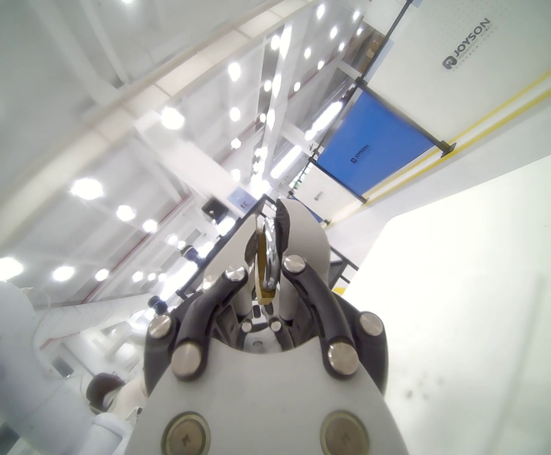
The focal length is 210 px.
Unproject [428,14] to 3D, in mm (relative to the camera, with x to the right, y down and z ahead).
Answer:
(1118, -1451, 1338)

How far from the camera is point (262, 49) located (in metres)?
4.196

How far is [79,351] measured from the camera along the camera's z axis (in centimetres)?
474.2

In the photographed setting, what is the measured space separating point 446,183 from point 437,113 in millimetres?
719

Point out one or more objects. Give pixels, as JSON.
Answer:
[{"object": "lock", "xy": [261, 263]}]

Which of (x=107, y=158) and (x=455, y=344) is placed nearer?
(x=455, y=344)

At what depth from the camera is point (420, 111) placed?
75.97 inches

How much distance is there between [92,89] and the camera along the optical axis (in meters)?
2.596

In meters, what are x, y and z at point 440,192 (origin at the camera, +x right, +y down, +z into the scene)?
(1.393, -0.199, 1.670)

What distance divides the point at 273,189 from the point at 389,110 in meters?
4.921

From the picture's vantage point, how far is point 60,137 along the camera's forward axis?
102.12 inches

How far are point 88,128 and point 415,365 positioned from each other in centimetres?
377.7

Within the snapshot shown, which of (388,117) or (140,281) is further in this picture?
(140,281)

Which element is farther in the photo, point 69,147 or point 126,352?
point 126,352

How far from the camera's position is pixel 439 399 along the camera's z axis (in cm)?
21.6

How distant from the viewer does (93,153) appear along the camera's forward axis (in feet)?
8.309

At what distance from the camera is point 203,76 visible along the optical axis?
3.130m

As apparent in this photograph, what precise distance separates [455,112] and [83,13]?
4.017 meters
